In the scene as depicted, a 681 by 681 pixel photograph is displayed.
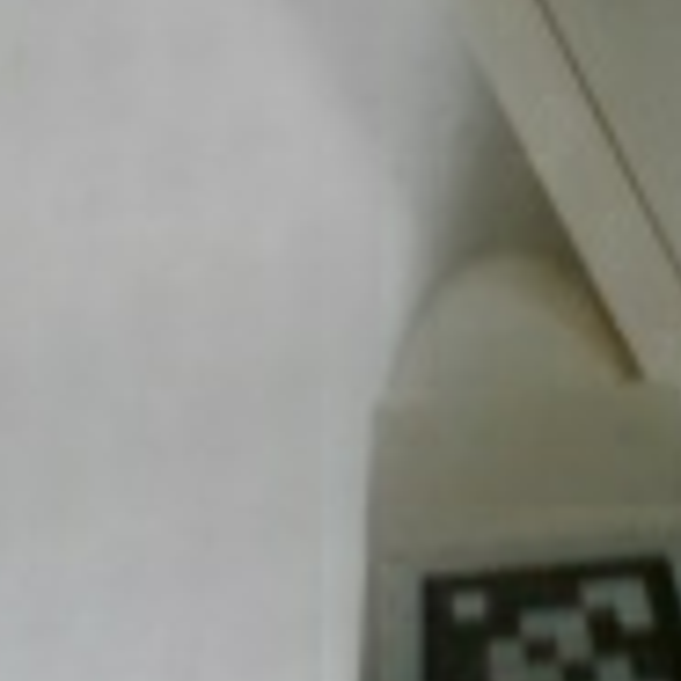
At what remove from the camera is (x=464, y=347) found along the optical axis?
0.134m

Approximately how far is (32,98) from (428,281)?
0.048m

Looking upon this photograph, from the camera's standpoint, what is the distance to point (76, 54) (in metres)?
0.141

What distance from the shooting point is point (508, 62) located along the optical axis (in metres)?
0.111

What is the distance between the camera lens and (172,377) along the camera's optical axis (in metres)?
0.145

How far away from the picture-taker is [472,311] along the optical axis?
5.34 inches

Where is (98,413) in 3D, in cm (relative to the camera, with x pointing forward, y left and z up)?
(14.7, 2.9, -0.5)

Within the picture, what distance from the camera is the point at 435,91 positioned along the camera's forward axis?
0.138 meters

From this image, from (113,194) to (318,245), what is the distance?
24 mm

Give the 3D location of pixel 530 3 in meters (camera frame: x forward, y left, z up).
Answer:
(0.110, -0.018, 0.018)

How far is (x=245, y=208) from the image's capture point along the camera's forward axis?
0.465 feet

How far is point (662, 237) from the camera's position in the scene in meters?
0.112

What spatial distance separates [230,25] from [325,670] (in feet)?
0.153

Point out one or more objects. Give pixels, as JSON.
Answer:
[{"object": "leg", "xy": [574, 611]}]

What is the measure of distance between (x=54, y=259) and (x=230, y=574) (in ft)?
0.098
